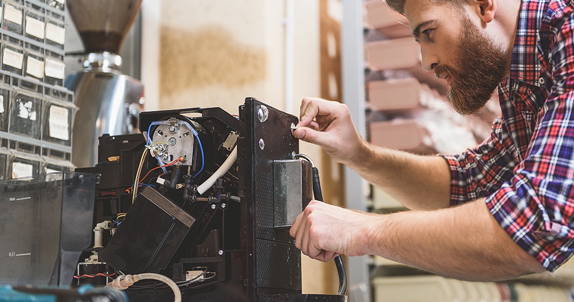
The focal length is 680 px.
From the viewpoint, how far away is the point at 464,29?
1.47 m

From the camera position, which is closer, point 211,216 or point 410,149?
point 211,216

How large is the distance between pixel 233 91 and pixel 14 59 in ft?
4.17

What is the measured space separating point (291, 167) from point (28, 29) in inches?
34.7

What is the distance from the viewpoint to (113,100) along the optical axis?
226cm

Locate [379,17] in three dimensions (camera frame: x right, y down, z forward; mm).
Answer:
(443, -634, 3247)

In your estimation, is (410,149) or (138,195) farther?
(410,149)

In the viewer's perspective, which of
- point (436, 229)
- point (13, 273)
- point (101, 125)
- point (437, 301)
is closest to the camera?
point (436, 229)

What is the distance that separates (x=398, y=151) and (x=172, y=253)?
826 millimetres

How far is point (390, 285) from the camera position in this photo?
10.1 feet

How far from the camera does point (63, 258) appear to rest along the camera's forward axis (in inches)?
53.7

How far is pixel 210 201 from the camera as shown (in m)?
1.30

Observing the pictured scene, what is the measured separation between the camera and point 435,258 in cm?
119

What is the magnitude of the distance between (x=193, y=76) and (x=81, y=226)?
1670 millimetres

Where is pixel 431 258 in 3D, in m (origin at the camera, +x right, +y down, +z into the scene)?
(0.26, 0.19, 1.19)

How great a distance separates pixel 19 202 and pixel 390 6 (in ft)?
3.13

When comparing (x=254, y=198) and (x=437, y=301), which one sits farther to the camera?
(x=437, y=301)

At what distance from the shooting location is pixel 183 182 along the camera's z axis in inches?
52.3

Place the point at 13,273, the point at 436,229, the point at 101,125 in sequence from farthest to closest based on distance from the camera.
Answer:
the point at 101,125, the point at 13,273, the point at 436,229

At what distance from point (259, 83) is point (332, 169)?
640 millimetres

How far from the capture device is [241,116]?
4.33 ft

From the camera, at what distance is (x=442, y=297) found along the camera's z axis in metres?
3.00

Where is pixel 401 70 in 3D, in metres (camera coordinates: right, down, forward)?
(0.55, -0.38, 3.27)
